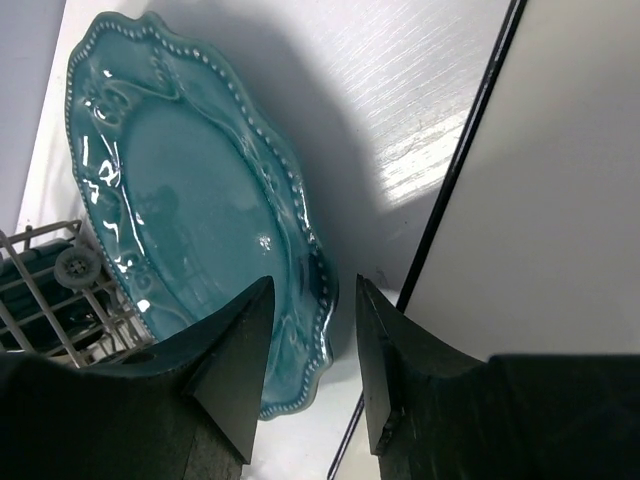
<question>distance from camera to the spot at pixel 410,324?
A. 159 millimeters
B. 96 millimeters</question>
<answer>B</answer>
<question>Estimate the distance from the camera to the spot at pixel 205,277.
A. 107 millimeters
B. 52 millimeters
C. 223 millimeters</question>
<answer>C</answer>
<question>What's the depth to the spot at pixel 189,27?
A. 668 millimeters
B. 164 millimeters
C. 331 millimeters</question>
<answer>B</answer>
<question>How far away from the viewer does the spot at pixel 152,159 sit?
A. 433 millimeters
B. 101 millimeters
C. 209 millimeters
D. 895 millimeters</question>
<answer>C</answer>
